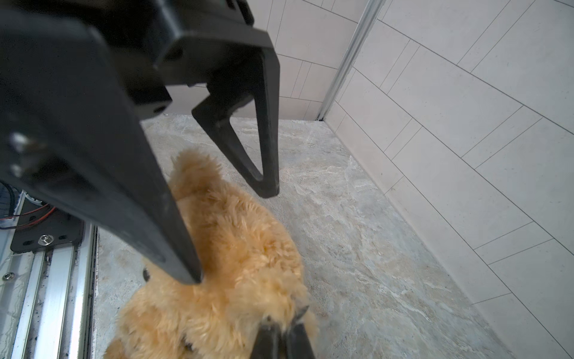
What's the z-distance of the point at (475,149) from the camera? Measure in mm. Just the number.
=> 473
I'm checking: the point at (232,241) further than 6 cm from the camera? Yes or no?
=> yes
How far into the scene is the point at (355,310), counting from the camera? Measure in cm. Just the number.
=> 38.3
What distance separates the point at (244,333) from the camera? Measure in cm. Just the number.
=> 8.7
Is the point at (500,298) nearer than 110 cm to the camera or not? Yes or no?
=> yes
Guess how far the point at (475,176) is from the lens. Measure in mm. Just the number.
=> 477
